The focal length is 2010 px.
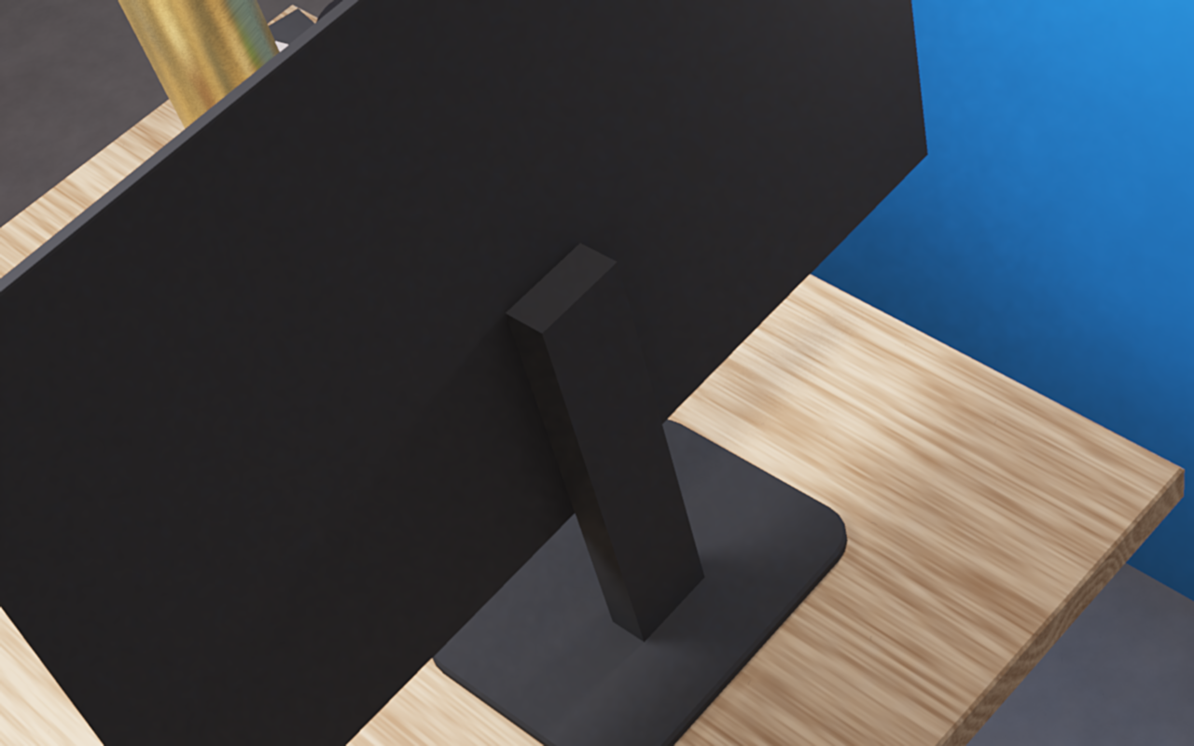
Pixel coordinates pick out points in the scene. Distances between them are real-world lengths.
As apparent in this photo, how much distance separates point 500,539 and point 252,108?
33.2cm

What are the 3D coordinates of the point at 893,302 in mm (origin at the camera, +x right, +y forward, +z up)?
(290, 1967, 69)

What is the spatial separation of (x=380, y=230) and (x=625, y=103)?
160 millimetres

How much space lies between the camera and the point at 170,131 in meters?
1.574

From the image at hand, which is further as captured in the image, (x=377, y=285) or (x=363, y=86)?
(x=377, y=285)

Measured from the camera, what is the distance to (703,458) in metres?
1.239

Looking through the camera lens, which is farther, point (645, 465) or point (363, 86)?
point (645, 465)

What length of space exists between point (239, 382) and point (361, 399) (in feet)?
0.259

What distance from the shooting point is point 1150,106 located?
1511mm

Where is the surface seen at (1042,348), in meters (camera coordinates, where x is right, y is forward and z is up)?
(0.407, 1.832, 0.023)

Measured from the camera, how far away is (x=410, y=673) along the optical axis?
1.045 metres

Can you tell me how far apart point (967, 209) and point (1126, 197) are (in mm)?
194

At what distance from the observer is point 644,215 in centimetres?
102.9

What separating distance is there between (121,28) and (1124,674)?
174.9cm

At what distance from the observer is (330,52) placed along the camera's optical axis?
81.8 cm

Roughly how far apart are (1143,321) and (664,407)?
0.717 meters

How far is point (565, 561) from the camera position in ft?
3.965

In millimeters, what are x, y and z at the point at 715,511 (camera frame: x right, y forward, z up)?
(72, 1211, -84)

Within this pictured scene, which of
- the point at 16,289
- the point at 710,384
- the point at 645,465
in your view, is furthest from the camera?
the point at 710,384

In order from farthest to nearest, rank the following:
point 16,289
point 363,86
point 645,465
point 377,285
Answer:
point 645,465
point 377,285
point 363,86
point 16,289

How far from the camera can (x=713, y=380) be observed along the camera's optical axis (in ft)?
4.240

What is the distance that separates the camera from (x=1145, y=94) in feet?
4.940

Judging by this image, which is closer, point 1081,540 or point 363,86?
point 363,86
